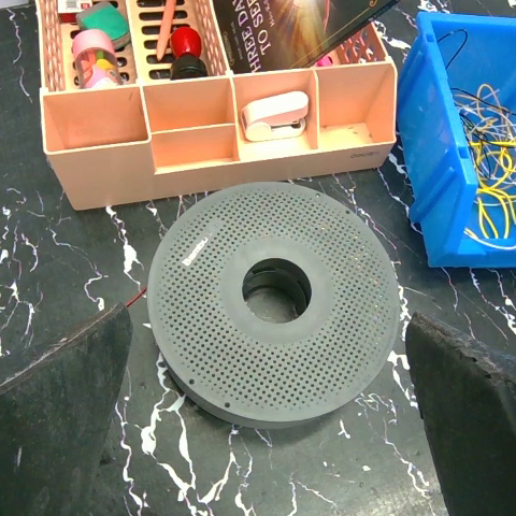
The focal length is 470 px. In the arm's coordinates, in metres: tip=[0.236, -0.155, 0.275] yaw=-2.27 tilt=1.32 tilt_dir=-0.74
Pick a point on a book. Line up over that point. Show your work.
Book: pixel (278, 32)
Spot straight below the gripper: (229, 407)
Gap right in the picture ≈ 0.033 m
Gap up in the picture ≈ 0.344 m
Picture right, in the arm's axes = (cos(yaw), sin(yaw)) = (cos(-2.27), sin(-2.27)) = (-0.644, -0.765)
Picture up, in the arm's axes = (-sin(yaw), cos(yaw)) = (0.765, -0.644)
Move = gap right × picture right + gap up × picture up = 0.033 × (-0.644, -0.765) + 0.344 × (0.765, -0.644) = (0.242, -0.247) m
New position = tip + move = (0.236, -0.155) + (0.242, -0.247) = (0.478, -0.402) m
Length of the move = √(0.242² + (-0.247)²) = 0.346 m
Lined up before the move (within 0.02 m)? 0.346 ≥ 0.02, so no
